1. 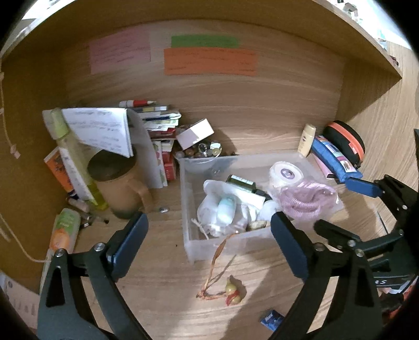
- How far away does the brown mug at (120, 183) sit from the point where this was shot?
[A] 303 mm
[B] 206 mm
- B
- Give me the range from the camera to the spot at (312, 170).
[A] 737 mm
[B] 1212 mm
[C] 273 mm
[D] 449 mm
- C
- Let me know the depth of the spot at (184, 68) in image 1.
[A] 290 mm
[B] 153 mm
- A
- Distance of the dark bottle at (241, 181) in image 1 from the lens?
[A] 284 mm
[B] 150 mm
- A
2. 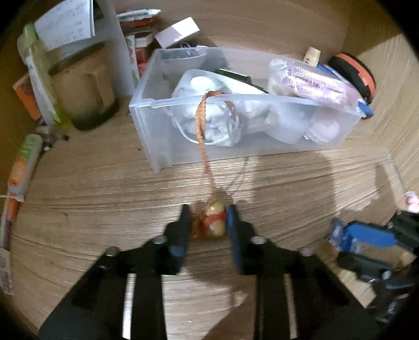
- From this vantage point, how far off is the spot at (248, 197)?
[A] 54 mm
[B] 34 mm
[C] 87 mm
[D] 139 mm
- D
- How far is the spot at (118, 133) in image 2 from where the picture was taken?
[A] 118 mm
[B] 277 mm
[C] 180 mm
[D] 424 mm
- C
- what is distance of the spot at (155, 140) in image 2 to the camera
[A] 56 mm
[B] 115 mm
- B
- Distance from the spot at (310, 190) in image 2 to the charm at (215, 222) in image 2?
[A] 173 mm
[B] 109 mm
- B
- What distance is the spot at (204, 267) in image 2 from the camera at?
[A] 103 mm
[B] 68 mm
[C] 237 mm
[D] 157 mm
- A
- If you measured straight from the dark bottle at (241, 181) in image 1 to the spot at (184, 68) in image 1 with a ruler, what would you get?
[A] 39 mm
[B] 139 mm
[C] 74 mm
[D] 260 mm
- D
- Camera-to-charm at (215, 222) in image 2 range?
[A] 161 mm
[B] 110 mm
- B
